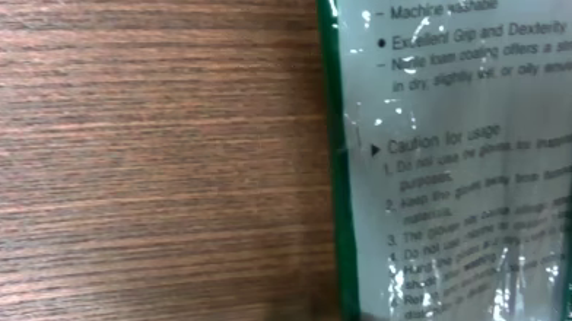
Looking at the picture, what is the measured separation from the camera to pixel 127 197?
9.5cm

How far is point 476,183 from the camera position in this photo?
9.0 centimetres

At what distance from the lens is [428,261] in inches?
3.59

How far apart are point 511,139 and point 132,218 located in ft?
0.251

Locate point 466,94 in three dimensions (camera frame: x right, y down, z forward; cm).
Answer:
(3.3, -1.2, 8.6)

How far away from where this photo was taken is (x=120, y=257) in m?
0.098

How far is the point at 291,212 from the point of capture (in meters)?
0.102

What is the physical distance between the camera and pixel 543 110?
8.9 cm

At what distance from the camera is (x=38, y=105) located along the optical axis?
88 millimetres

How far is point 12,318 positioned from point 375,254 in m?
0.075

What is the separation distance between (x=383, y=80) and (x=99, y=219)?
0.061 m

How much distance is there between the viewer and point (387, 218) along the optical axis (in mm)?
88

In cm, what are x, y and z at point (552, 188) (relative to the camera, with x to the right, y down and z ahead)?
(5.5, 0.6, 9.5)

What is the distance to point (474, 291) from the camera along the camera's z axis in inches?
3.80

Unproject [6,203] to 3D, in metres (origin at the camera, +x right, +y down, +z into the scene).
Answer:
(-0.053, 0.008, 0.092)

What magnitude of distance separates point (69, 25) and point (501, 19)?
7.7 centimetres

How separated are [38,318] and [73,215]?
24mm
